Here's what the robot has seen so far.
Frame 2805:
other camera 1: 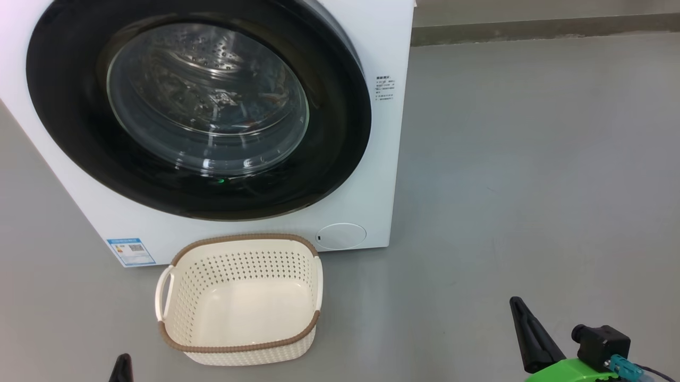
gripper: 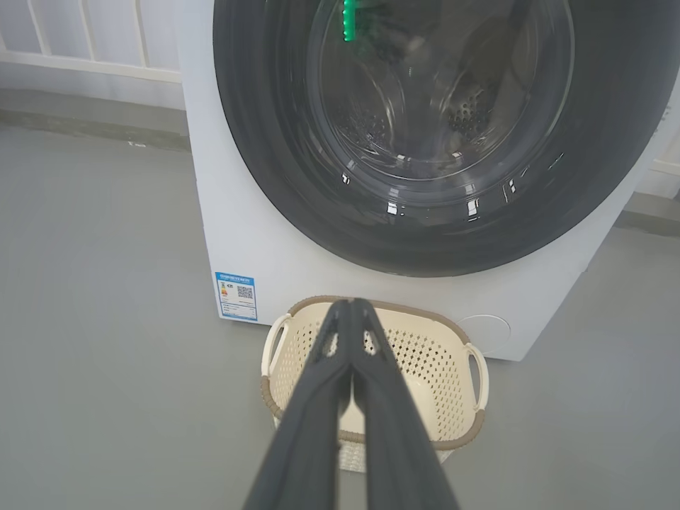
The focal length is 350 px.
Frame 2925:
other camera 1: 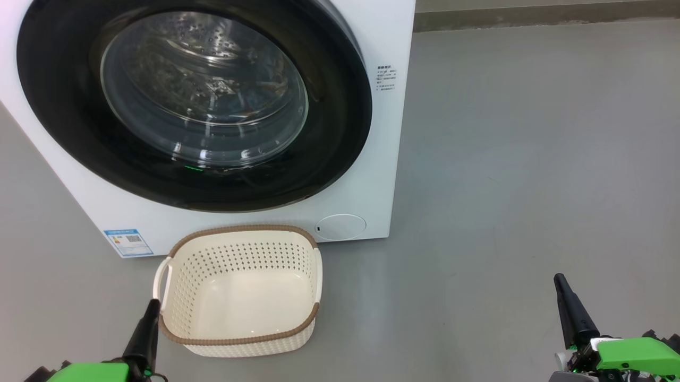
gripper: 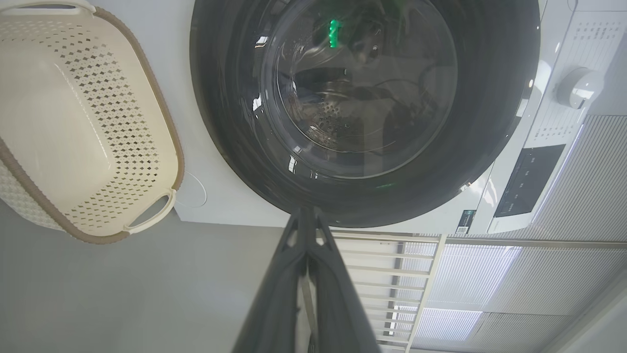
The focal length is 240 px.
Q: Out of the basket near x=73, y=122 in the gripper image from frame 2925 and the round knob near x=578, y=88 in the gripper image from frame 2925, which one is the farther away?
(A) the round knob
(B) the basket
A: (B) the basket
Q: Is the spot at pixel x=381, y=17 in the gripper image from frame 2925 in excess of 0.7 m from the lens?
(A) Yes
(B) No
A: (B) No
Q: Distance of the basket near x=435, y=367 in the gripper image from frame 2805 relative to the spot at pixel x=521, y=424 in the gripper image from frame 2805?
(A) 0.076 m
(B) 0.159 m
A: (B) 0.159 m
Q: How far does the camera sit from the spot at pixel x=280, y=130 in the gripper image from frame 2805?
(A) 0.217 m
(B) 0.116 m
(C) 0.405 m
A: (C) 0.405 m
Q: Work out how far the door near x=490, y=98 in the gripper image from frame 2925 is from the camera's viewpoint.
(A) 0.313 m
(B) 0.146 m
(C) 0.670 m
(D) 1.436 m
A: (A) 0.313 m
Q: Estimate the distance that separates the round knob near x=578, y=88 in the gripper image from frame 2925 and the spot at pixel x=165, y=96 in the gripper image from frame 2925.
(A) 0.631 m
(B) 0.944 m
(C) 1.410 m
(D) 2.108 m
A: (A) 0.631 m
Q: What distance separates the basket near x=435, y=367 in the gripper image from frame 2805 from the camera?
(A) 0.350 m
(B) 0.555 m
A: (B) 0.555 m
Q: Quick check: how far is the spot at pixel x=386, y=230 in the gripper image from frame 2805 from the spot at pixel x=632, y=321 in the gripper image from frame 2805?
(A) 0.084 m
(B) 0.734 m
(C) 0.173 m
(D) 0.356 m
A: (B) 0.734 m
